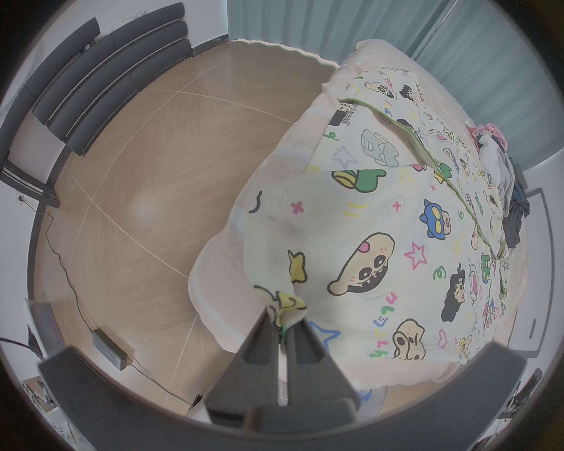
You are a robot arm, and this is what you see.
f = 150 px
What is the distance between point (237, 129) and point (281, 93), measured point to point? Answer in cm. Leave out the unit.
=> 39.6
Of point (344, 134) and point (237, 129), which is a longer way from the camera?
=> point (237, 129)
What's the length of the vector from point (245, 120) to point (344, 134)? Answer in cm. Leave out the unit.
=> 68.7
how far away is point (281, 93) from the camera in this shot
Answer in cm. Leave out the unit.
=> 70.6
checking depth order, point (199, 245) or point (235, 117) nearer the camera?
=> point (199, 245)
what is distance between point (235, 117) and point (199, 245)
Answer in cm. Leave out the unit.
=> 61.3
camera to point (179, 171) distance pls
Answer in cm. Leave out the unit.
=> 53.4
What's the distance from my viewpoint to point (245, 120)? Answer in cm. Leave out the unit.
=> 62.7
